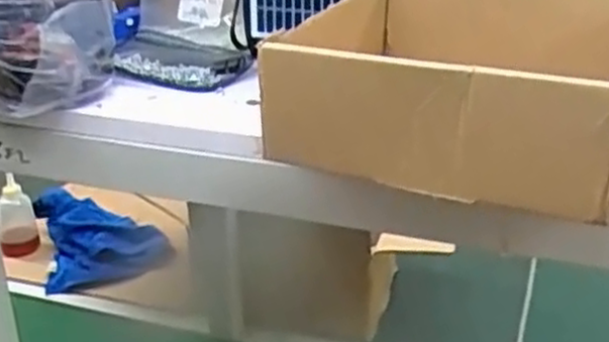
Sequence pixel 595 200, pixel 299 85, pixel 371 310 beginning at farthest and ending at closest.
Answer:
1. pixel 371 310
2. pixel 299 85
3. pixel 595 200

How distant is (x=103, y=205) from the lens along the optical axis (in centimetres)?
148.3

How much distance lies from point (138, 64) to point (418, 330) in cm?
78.9

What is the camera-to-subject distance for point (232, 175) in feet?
1.728

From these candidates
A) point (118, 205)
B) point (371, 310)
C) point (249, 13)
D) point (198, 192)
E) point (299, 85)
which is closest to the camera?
point (299, 85)

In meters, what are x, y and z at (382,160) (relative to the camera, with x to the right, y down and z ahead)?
(0.042, -0.005, 0.413)

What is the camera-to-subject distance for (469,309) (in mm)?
1246

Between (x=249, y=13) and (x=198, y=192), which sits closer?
(x=198, y=192)

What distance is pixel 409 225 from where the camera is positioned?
0.480m

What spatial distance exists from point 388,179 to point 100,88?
0.873ft

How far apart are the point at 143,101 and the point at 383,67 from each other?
0.270 m

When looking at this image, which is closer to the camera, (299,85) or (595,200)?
(595,200)

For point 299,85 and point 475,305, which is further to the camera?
point 475,305

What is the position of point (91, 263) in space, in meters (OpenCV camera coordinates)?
(-0.368, 0.160, 1.333)

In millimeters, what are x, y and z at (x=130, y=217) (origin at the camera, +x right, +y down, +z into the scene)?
(-331, 88, 1467)

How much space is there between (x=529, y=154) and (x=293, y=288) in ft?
2.686

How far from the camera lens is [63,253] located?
4.420ft

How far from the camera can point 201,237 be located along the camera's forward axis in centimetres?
122.3

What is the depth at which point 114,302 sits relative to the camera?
1.255 meters

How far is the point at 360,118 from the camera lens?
15.83 inches

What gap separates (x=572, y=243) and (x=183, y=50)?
393 mm

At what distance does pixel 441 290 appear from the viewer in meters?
1.274

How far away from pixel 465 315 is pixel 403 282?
11.6cm
